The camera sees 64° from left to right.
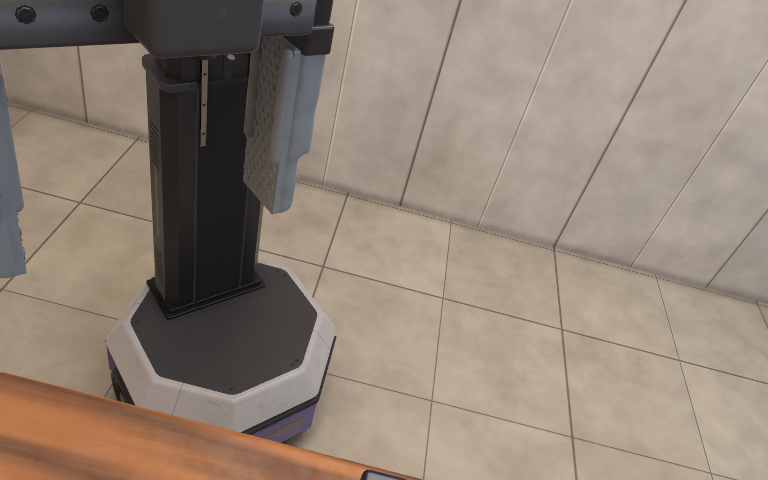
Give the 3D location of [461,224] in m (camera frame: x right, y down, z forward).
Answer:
(0.290, -0.058, 2.296)

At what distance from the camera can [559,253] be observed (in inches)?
90.22

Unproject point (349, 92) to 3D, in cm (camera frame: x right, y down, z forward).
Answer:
(-11.4, -48.9, 203.6)

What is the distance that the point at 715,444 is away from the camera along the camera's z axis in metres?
1.777

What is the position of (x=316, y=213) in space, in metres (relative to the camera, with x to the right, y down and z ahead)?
(-0.238, -0.093, 2.166)

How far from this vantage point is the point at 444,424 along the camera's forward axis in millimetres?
1633

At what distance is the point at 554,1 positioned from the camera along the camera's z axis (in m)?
1.758

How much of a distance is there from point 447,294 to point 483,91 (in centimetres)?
66.3

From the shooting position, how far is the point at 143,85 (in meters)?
2.137

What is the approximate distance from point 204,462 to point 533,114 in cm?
162.4

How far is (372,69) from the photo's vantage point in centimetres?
197.2

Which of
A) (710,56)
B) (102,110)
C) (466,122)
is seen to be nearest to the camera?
(710,56)

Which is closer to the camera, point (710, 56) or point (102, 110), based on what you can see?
point (710, 56)

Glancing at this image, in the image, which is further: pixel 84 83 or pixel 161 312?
pixel 84 83

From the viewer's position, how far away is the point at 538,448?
5.379 ft

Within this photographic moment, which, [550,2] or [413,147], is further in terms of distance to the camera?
[413,147]

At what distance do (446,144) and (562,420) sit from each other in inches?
37.82

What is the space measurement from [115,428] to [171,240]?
0.652m

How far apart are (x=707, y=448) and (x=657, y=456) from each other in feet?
0.586

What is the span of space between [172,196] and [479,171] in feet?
4.024

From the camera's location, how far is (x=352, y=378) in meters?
1.679

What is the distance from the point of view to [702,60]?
1.800m

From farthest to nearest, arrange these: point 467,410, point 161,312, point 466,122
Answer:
point 466,122 > point 467,410 > point 161,312
